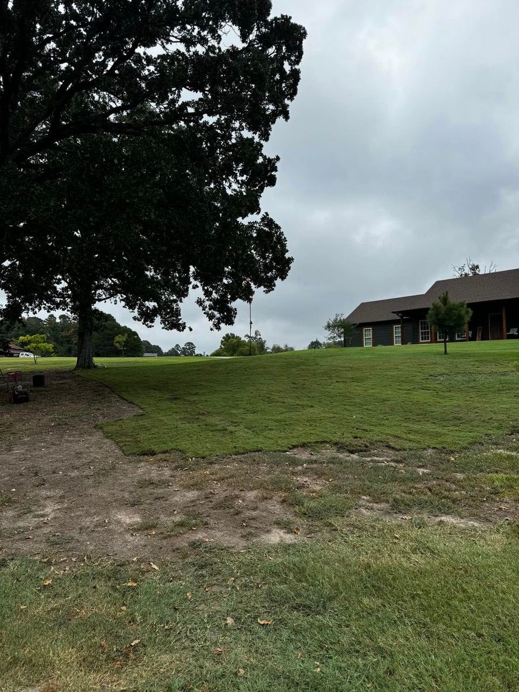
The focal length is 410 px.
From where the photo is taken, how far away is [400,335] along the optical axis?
36281 mm

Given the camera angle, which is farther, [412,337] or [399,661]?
[412,337]

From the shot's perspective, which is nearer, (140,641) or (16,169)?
(140,641)

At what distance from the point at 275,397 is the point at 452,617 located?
918 cm

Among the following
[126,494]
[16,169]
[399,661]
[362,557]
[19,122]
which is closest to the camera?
[399,661]

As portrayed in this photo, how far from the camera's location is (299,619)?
8.60 feet

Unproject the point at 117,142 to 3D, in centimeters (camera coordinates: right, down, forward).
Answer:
(-405, -579, 1166)

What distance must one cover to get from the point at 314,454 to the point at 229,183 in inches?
417

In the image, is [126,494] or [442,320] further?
[442,320]

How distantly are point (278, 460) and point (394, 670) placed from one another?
432 centimetres

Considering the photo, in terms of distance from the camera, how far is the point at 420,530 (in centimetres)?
395

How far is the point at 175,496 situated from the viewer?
5043mm

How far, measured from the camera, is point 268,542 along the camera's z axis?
3.78 metres

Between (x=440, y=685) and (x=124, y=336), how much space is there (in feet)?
213

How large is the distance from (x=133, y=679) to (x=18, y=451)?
6288mm

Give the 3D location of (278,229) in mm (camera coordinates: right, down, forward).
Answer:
(694, -4302, 15164)

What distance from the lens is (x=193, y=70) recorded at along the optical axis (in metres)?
12.2

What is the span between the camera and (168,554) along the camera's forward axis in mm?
3594

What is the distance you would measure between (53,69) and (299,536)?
15028mm

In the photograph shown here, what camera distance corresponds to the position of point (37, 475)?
5957mm

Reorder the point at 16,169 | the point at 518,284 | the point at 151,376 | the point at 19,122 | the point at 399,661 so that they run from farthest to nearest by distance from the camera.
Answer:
the point at 518,284
the point at 151,376
the point at 19,122
the point at 16,169
the point at 399,661

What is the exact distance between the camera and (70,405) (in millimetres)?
11836

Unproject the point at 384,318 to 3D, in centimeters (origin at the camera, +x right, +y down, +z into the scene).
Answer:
(1140, -255, 3741)
